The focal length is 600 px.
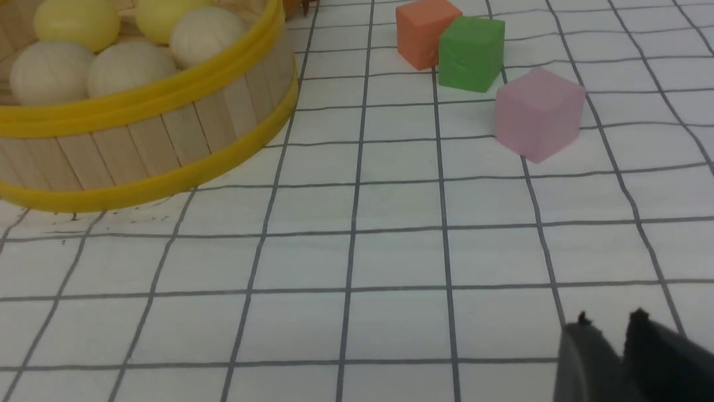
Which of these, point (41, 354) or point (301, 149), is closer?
point (41, 354)

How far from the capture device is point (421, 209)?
0.318 m

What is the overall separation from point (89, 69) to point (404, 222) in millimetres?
210

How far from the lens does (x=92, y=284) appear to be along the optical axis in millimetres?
313

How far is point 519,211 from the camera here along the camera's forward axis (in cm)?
31.5

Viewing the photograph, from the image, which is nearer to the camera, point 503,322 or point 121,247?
point 503,322

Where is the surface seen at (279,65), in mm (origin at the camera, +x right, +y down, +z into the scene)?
(-48, -84, 376)

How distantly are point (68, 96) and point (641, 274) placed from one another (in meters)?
0.324

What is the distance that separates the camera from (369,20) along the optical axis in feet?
1.641

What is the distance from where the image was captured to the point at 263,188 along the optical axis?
0.347m

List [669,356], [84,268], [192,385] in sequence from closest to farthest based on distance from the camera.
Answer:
[669,356] → [192,385] → [84,268]

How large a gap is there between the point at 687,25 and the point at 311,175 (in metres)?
0.304

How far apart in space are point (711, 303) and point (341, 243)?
0.567 ft

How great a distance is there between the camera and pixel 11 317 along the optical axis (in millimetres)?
307

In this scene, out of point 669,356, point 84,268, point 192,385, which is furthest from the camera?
point 84,268

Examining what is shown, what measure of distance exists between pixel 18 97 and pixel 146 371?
0.196 metres

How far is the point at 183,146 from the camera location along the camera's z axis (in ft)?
1.112

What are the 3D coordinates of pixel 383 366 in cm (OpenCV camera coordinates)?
(1.1, 7.1, 25.3)

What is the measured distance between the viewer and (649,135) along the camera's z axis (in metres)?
0.351

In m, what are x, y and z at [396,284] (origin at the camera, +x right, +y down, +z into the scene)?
(0.019, 0.040, 0.283)

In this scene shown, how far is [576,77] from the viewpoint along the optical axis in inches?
16.04

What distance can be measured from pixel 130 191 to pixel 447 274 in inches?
7.27
